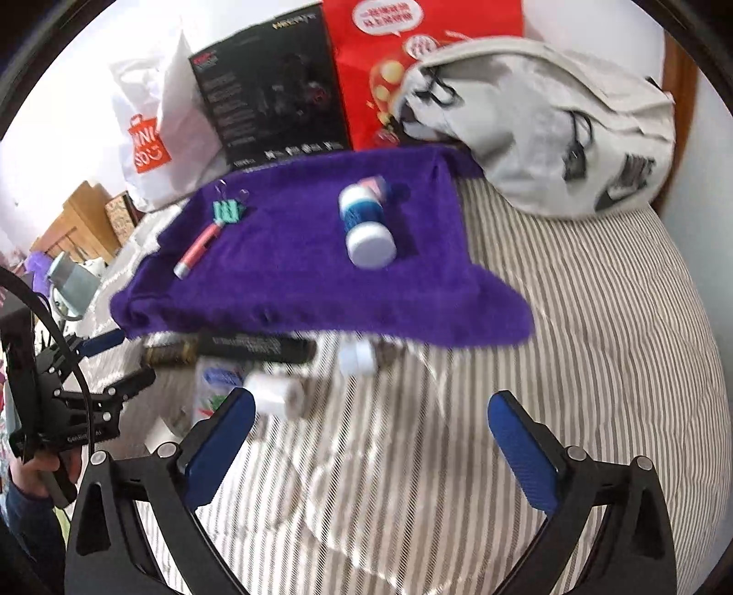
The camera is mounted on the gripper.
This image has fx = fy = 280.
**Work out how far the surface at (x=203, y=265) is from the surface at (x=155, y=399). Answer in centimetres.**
15.3 centimetres

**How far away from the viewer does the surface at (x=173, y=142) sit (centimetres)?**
28.8 centimetres

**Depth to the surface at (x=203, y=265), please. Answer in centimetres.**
26.9 centimetres

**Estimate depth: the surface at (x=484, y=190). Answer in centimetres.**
27.6 centimetres

